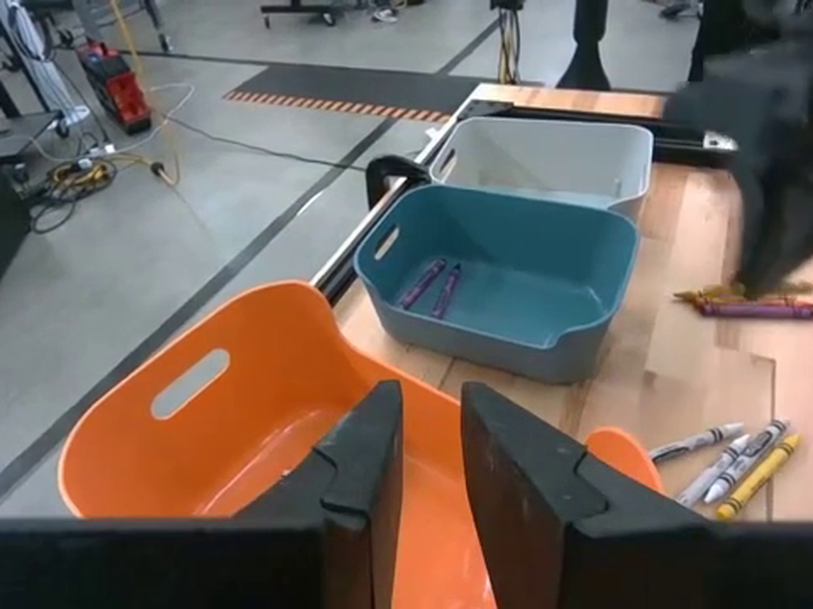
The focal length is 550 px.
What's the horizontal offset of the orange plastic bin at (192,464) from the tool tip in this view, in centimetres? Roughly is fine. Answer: Left 14 centimetres.
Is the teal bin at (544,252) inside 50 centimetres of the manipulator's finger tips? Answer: Yes.
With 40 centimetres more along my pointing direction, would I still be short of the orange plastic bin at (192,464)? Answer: No.
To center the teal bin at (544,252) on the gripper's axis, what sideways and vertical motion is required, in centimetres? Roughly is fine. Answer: Right 13 centimetres / down 6 centimetres.
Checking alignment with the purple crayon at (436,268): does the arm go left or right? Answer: Right.
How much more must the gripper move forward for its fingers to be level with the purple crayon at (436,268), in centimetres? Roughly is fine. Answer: 42 centimetres.
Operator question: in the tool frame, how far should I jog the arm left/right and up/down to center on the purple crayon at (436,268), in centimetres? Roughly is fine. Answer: Right 4 centimetres / down 9 centimetres.
